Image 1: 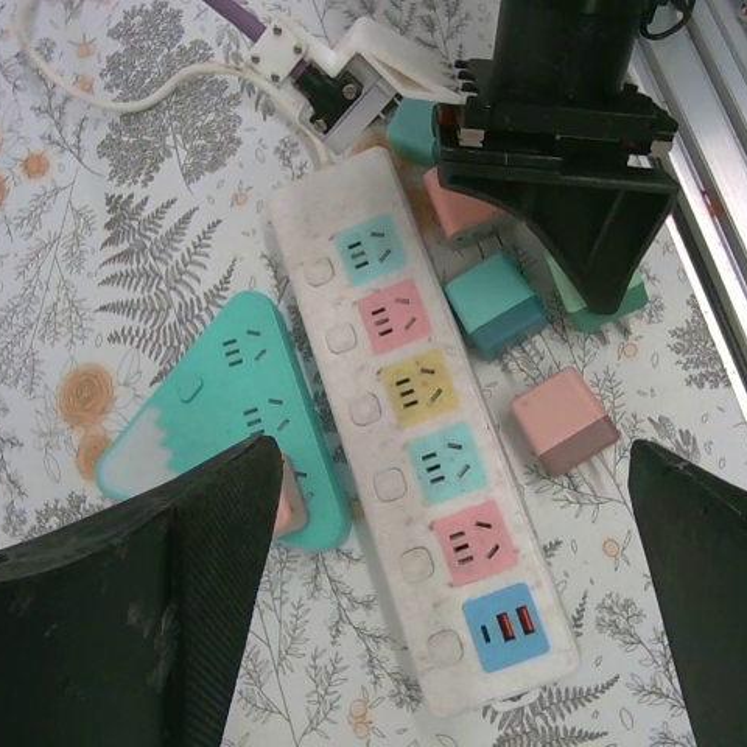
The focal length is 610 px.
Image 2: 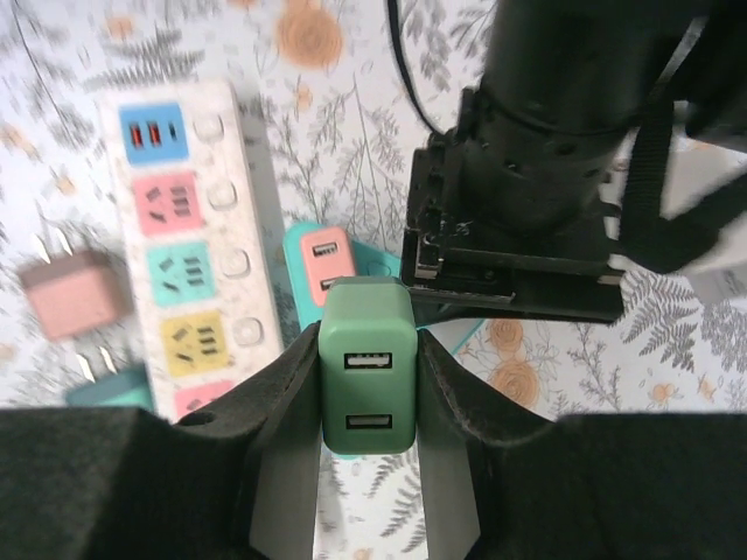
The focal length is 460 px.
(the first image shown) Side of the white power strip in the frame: right.
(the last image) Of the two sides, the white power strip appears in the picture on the left.
